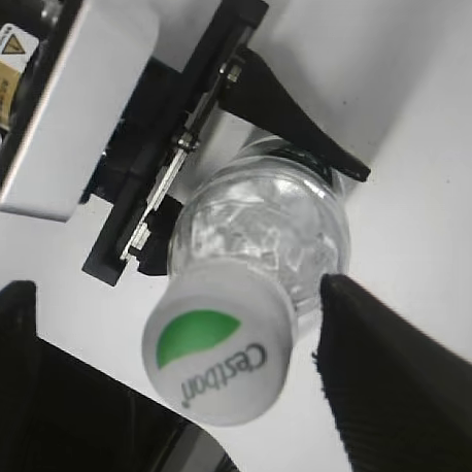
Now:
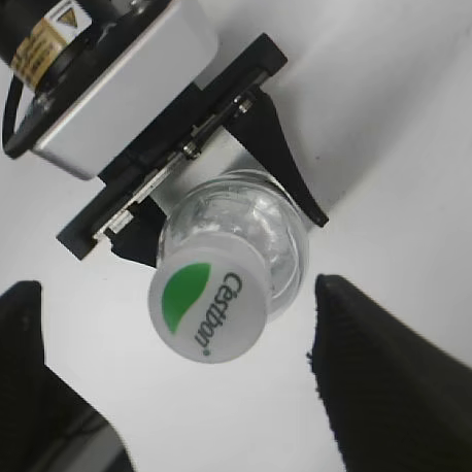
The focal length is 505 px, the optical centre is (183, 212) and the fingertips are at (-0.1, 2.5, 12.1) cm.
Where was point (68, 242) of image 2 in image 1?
[95, 272]
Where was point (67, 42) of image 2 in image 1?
[20, 72]
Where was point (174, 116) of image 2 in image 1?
[152, 111]
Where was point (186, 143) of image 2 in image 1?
[179, 137]
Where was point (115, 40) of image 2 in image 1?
[43, 62]
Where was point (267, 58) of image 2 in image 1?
[244, 11]
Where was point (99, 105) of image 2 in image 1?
[45, 142]
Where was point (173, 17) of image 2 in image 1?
[90, 16]
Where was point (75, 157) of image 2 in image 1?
[40, 202]
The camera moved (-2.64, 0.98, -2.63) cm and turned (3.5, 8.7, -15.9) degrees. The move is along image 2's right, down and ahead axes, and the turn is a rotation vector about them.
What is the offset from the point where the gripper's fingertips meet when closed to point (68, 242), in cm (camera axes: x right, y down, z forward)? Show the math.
Same point in image 1: (95, 272)
Lens distortion: small
With the camera's turn undone = (95, 272) rotated by (-3.5, -8.7, 15.9) degrees = (-5, 268)
Shift in x = -5 − 68 = -73 px
Pixels from centre = -5 − 183 = -188 px
Depth = (focal length × move right − pixels from centre × move ahead) ÷ shift = (505 × (-2.64) − (-188) × (-2.63)) ÷ (-73) = (-1333.2 − 494.44) ÷ (-73) = -1827.64 ÷ (-73) = 25.0 cm
Right of the camera = (x − centre x) × depth ÷ focal length = (68 − 183) × 25.0 ÷ 505 = -5.7 cm
Down from the camera = (y − centre y) × depth ÷ focal length = (242 − 212) × 25.0 ÷ 505 = 1.5 cm
Offset = (right, down, depth) − fingertips = (-5.7, 1.5, 25.0) − (-0.1, 2.5, 12.1) = (-5.6, -1.0, 12.9) cm
If I closed now, would that point be between the fingertips? no
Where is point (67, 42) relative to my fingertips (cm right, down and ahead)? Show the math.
Same point in image 1: (20, 72)
Lens distortion: small
With the camera's turn undone = (20, 72) rotated by (-3.5, -8.7, 15.9) degrees = (-21, 46)
Shift in x = -21 − 67 = -88 px
Pixels from centre = -21 − 183 = -204 px
Depth = (focal length × move right − pixels from centre × move ahead) ÷ shift = (505 × (-2.64) − (-204) × (-2.63)) ÷ (-88) = (-1333.2 − 536.52) ÷ (-88) = -1869.72 ÷ (-88) = 21.2 cm
Right of the camera = (x − centre x) × depth ÷ focal length = (67 − 183) × 21.2 ÷ 505 = -4.9 cm
Down from the camera = (y − centre y) × depth ÷ focal length = (42 − 212) × 21.2 ÷ 505 = -7.1 cm
Offset = (right, down, depth) − fingertips = (-4.9, -7.1, 21.2) − (-0.1, 2.5, 12.1) = (-4.8, -9.6, 9.1) cm
If I closed now, would that point be between the fingertips? no
